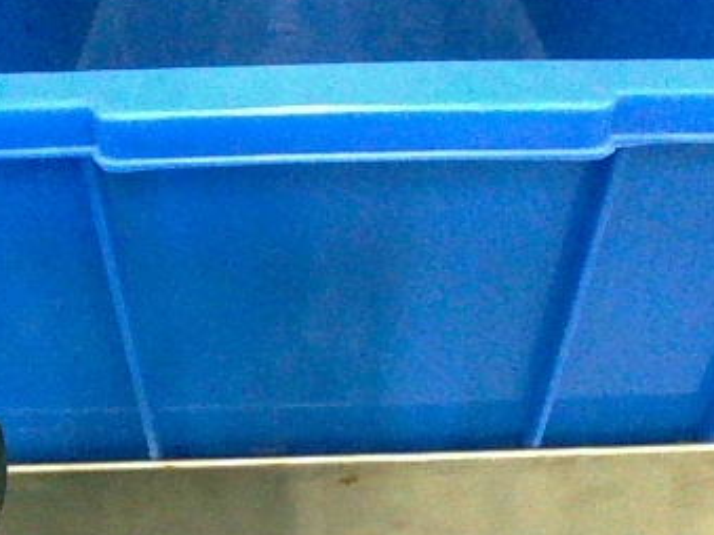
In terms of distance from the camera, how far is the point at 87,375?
0.851 feet

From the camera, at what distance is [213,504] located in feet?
0.932

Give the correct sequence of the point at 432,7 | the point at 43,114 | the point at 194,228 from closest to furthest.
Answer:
the point at 43,114, the point at 194,228, the point at 432,7

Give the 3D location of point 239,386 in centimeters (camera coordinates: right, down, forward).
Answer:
(-3.8, 3.8, 26.6)

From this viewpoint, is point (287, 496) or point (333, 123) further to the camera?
point (287, 496)

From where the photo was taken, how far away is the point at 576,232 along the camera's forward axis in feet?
0.749

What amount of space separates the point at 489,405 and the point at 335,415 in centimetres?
5.1

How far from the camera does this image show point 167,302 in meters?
0.236

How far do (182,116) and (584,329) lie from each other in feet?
0.466

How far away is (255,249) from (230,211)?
0.015 metres

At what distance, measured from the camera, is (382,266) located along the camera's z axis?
232 millimetres

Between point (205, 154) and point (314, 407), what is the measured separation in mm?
118

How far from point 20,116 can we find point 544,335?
0.161m

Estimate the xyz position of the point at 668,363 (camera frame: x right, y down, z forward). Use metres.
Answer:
(0.099, 0.031, 0.273)

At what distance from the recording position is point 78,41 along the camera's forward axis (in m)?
0.531

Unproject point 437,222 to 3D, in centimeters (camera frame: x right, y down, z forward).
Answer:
(2.1, -1.2, 22.2)

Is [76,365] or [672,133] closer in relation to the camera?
[672,133]

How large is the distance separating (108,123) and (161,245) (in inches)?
1.94

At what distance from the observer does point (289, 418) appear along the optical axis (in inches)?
11.01

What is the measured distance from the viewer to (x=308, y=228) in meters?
0.220

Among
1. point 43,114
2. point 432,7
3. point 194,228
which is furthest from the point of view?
point 432,7

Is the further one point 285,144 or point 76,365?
point 76,365

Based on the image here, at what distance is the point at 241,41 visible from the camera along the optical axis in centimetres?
56.1
